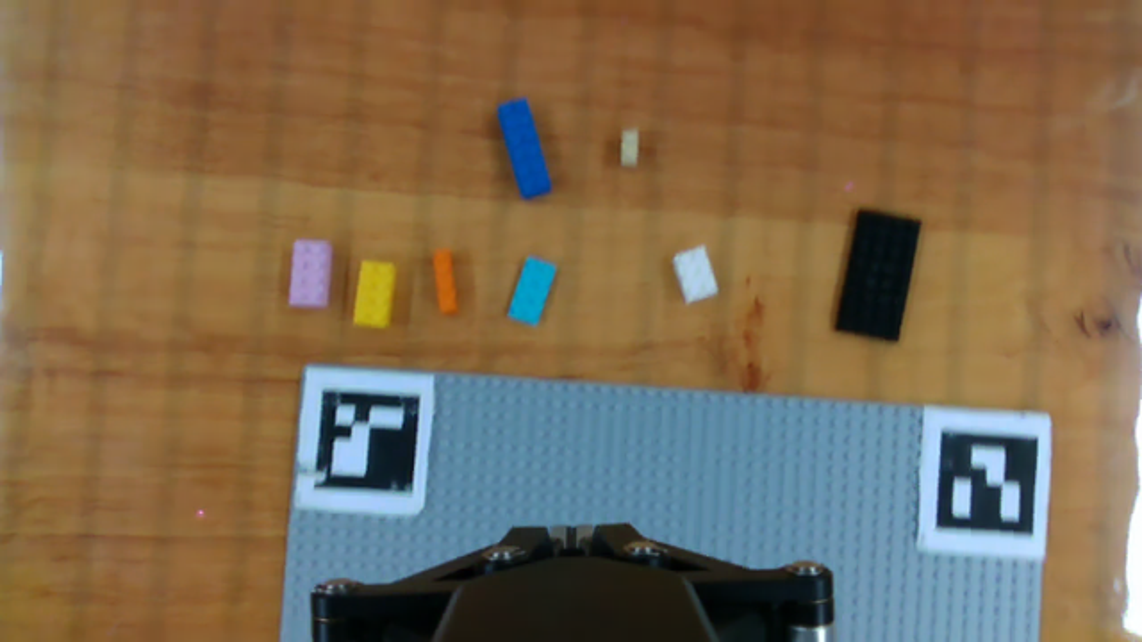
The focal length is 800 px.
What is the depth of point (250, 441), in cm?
41.8
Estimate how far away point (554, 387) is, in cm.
41.7
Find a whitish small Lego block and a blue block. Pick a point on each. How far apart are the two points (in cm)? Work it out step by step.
Whitish small Lego block: pixel (691, 261), depth: about 41.4 cm
Blue block: pixel (518, 123), depth: about 41.3 cm
Gap in the image plane: about 11.3 cm
Depth gap = 41.4 - 41.3 = 0.1 cm
Straight-line distance = sqrt(gap in the image plane^2 + depth gap^2) = sqrt(11.3^2 + 0.1^2) = 11.3 cm
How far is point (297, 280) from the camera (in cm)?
40.9
